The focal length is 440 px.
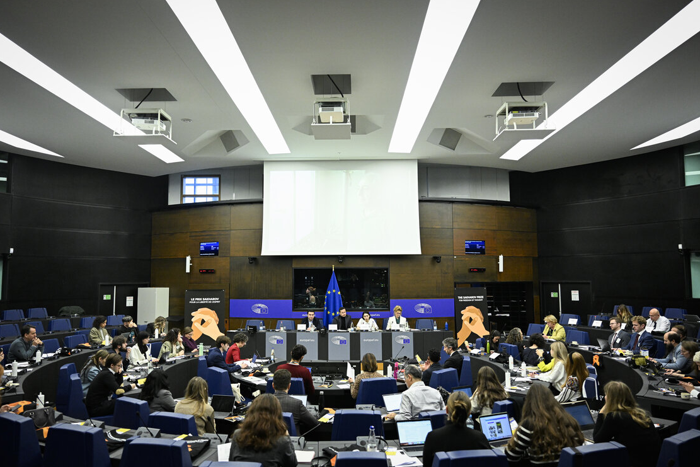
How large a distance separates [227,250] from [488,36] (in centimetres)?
967

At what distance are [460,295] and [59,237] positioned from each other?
11652 millimetres

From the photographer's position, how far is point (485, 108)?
28.8 ft

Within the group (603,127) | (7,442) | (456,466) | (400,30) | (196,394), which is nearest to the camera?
(456,466)

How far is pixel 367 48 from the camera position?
6.50 metres

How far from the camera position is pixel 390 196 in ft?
42.4

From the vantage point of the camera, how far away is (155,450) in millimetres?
2681

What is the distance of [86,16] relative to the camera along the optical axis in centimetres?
545

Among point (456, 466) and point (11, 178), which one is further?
point (11, 178)

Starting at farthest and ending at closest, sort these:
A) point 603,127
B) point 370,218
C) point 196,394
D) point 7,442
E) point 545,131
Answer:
1. point 370,218
2. point 603,127
3. point 545,131
4. point 196,394
5. point 7,442

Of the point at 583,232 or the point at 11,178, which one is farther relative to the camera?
the point at 583,232

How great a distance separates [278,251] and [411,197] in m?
4.22

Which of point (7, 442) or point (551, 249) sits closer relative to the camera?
point (7, 442)

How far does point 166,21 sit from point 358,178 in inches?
309

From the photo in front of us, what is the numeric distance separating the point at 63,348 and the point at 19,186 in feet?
22.1

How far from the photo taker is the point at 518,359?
781 cm

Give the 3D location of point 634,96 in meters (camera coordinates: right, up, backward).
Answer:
(5.10, 2.45, -8.04)

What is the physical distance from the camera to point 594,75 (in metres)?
7.30

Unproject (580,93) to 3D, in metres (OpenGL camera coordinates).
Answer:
(4.22, 2.56, -8.18)

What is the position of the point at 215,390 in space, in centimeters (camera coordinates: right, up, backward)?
(-182, -213, -592)

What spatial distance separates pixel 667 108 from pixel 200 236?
39.7 ft

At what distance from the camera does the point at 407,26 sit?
590cm

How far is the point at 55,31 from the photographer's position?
5.76 m
